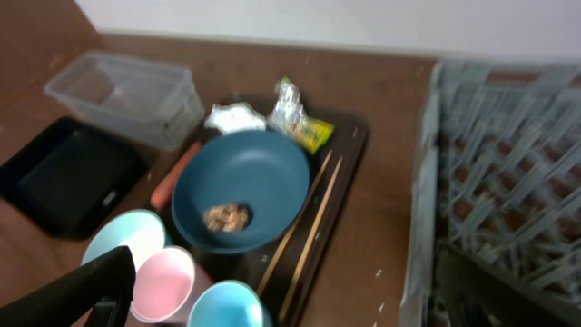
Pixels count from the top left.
Distance between end-effector fingertips and the dark brown tray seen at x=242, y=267? Report lengths in m.
0.326
